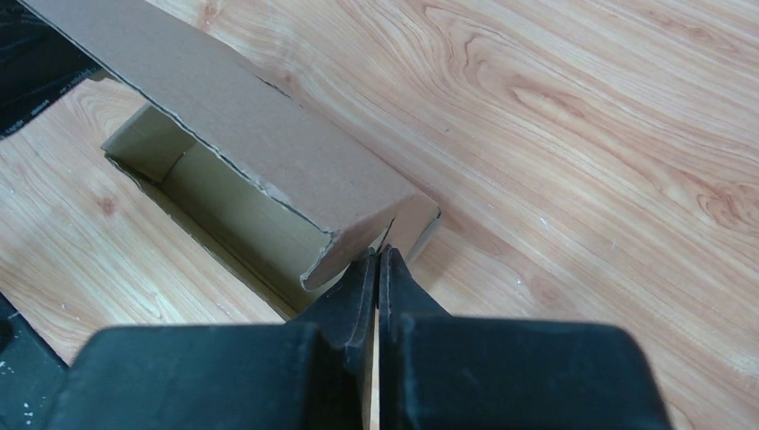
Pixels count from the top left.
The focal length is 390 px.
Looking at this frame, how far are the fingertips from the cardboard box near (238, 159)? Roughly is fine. The cardboard box is located 6 cm from the end effector's fingertips.
